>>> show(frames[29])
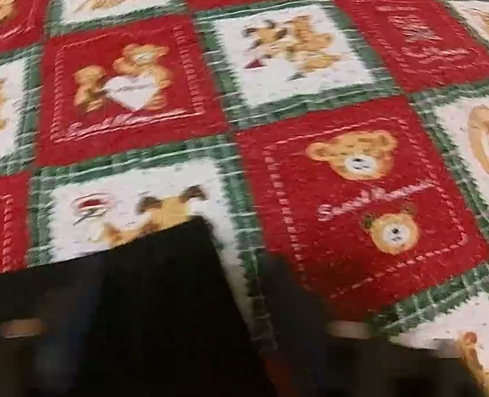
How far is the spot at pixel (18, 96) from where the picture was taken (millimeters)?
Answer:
About 146 mm from the camera.
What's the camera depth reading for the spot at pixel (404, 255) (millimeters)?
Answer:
118 mm from the camera.
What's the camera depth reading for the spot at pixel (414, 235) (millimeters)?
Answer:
About 122 mm.
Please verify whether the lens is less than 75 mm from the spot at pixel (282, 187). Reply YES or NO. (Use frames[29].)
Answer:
NO.
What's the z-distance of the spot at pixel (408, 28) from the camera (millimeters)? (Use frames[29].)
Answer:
185 mm from the camera.
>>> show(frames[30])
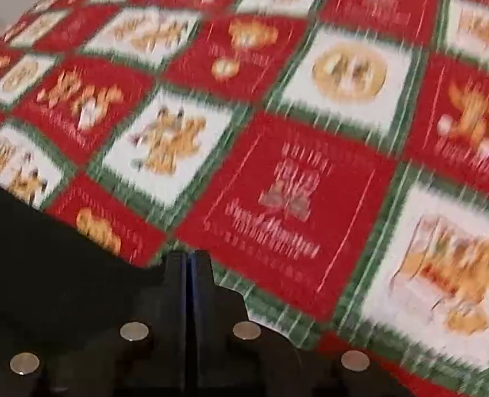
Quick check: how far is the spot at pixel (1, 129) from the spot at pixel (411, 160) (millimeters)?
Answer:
Around 350 mm, point to point.
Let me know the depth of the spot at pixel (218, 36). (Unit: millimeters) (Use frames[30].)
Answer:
Roughly 273 mm.
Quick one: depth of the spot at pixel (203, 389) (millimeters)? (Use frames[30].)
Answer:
It's 66 mm away.
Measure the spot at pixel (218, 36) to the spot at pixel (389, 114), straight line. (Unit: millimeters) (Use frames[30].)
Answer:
158 mm
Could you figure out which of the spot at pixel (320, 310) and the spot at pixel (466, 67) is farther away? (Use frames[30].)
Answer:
The spot at pixel (466, 67) is farther.
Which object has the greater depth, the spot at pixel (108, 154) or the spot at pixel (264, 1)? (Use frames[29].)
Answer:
The spot at pixel (264, 1) is deeper.
